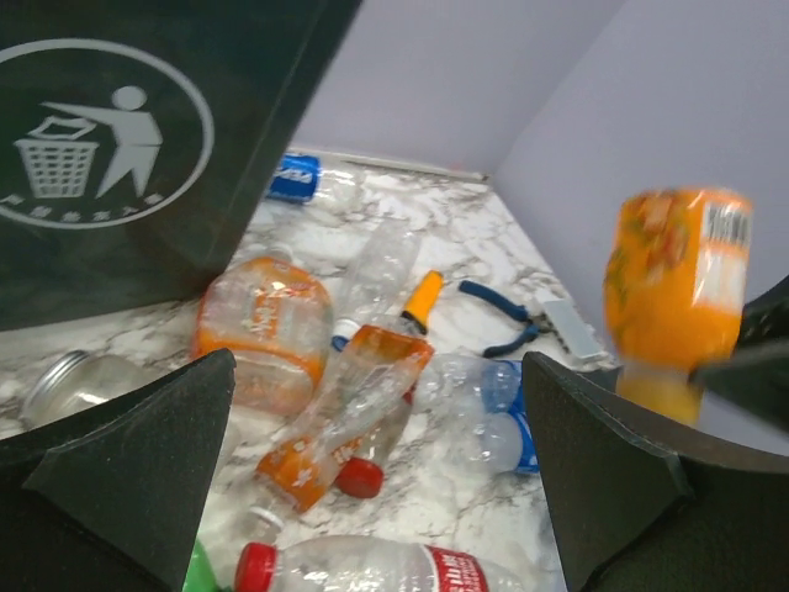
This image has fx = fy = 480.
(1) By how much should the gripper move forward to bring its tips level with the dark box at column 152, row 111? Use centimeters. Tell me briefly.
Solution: 16.8 cm forward.
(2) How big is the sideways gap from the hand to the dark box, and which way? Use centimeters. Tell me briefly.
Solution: 12.9 cm left to line up with the dark box.
